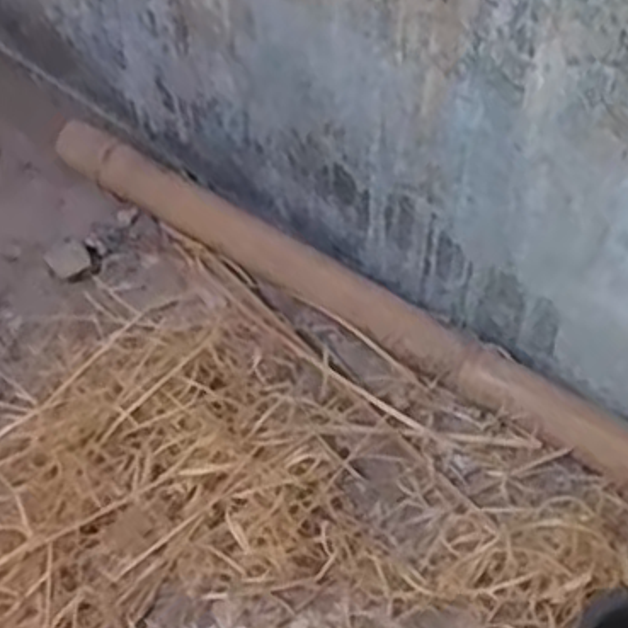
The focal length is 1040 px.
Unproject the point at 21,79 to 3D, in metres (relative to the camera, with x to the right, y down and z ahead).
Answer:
(-0.422, -0.338, 1.567)

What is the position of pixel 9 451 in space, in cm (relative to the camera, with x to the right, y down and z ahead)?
(-30.4, 13.8, 105.0)

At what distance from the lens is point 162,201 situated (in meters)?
1.376

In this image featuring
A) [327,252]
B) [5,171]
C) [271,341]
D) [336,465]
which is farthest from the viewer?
[5,171]

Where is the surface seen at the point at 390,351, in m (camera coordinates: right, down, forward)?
(0.088, 0.043, 1.189)

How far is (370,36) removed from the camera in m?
1.050

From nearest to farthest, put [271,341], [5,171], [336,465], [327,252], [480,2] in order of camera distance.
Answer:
[480,2] → [336,465] → [271,341] → [327,252] → [5,171]

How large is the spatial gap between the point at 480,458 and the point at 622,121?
0.401m

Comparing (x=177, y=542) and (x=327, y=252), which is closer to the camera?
(x=177, y=542)

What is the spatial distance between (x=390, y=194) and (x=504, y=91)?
247 millimetres

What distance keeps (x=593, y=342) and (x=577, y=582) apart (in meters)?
0.258

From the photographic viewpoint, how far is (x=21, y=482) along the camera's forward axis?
1047 millimetres

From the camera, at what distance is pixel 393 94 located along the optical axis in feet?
3.528

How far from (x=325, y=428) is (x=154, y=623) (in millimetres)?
271

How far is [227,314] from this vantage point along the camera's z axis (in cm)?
120.9

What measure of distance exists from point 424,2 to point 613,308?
348 mm

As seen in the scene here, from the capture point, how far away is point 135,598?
99.6cm

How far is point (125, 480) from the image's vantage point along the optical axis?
106.0 centimetres

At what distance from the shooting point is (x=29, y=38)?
155.6 cm

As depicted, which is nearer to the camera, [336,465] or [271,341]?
[336,465]

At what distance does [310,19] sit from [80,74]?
1.848 feet

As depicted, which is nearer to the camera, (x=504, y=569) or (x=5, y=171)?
(x=504, y=569)

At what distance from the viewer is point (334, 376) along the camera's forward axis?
113.4 cm
